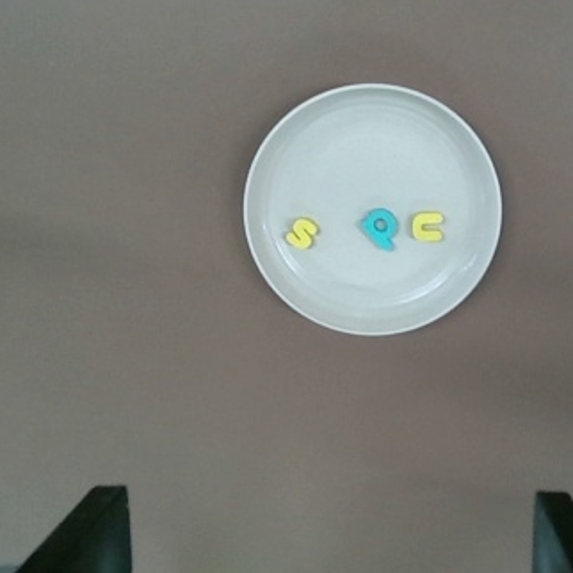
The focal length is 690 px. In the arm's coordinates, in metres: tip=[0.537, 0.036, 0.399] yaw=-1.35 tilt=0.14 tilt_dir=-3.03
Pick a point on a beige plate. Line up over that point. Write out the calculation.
Beige plate: pixel (374, 207)
Where the gripper would land: (371, 203)
Offset right in the image ≈ 0.002 m
Offset up in the image ≈ -0.003 m
Image right, in the arm's axes = (cos(yaw), sin(yaw)) = (cos(-1.35), sin(-1.35)) = (0.219, -0.976)
Image up, in the arm's axes = (-sin(yaw), cos(yaw)) = (0.976, 0.219)
Move = offset right × image right + offset up × image up = 0.002 × (0.219, -0.976) + (-0.003) × (0.976, 0.219) = (-0.002, -0.003) m
Target = tip + move = (0.537, 0.036) + (-0.002, -0.003) = (0.535, 0.033) m
Distance to move = √((-0.002)² + (-0.003)²) = 0.004 m
Lined up to begin with (within 0.02 m)? 0.004 < 0.02, so yes
